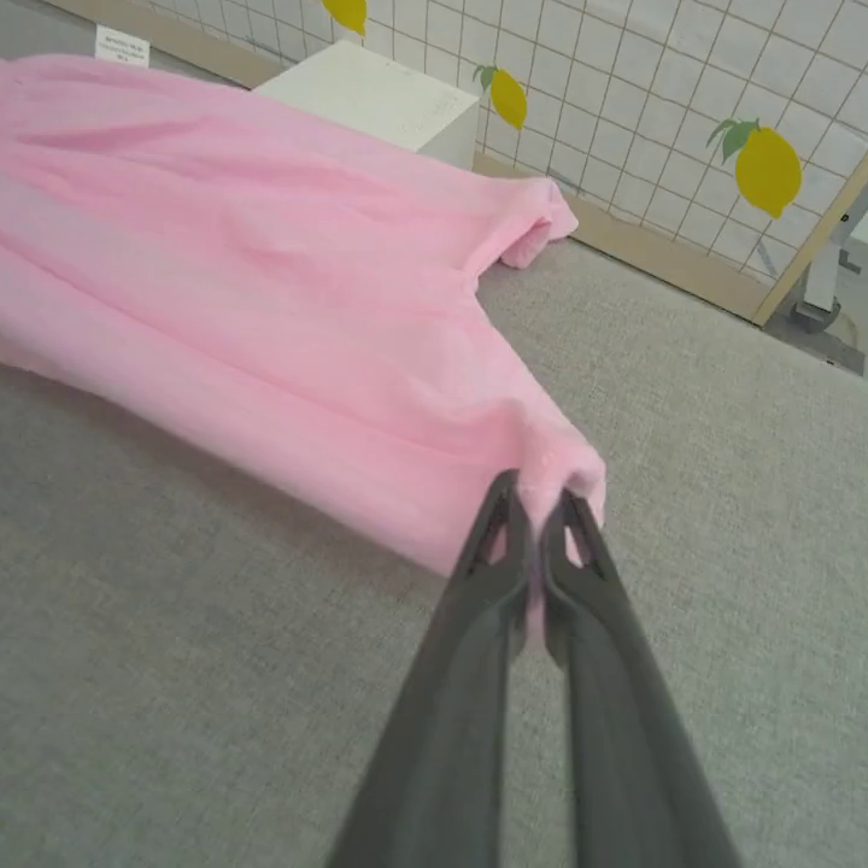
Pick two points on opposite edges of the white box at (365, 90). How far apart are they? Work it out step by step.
True span ≈ 24.9 cm
Edges: (295, 64), (475, 131)
Apparent span = sqrt((475 - 295)^2 + (131 - 64)^2) = 192 px
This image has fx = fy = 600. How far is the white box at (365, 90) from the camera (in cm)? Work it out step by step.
Distance from the camera = focal length * true span / apparent span = 600 * 24.9 / 192 = 77.8 cm
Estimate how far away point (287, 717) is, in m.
0.166
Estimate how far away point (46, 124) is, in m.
0.252
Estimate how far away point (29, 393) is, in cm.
20.5
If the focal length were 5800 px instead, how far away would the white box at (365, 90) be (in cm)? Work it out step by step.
Distance from the camera = focal length * true span / apparent span = 5800 * 24.9 / 192 = 752.2 cm
